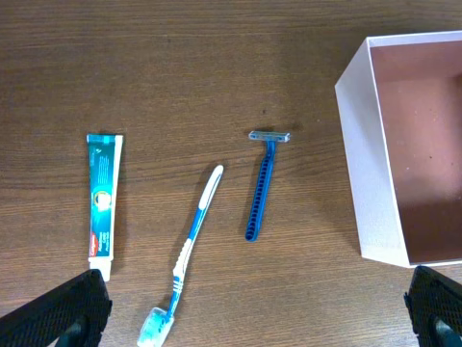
Between the blue razor at (271, 138) and the toothbrush at (160, 319), which has the larger pixel column number, counting from the image's left edge: the blue razor at (271, 138) or the toothbrush at (160, 319)?
=> The blue razor.
Which direction, as seen by the camera, would carry the blue razor at (271, 138) toward the toothpaste tube at (104, 144) rather than away from it: left or right?
=> Left.
If the gripper needs to reach the toothpaste tube at (104, 144), does it go right or left from the camera's viewpoint?
=> Left.
